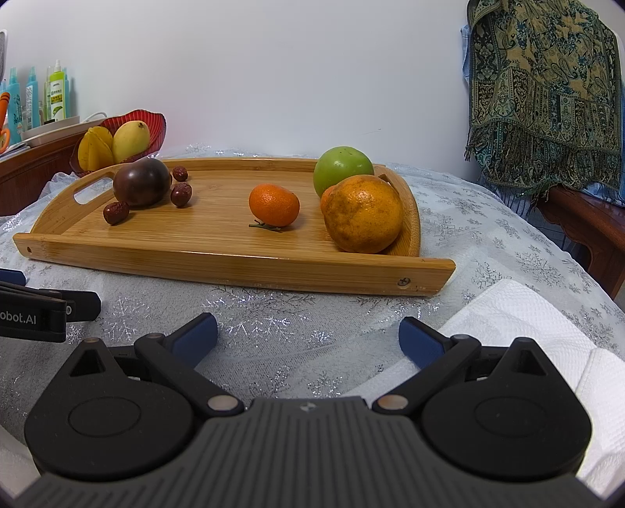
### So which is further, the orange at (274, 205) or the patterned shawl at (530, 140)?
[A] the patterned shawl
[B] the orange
A

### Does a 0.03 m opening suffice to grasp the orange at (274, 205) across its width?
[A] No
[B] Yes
A

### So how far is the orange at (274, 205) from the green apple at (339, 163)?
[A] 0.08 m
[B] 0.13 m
A

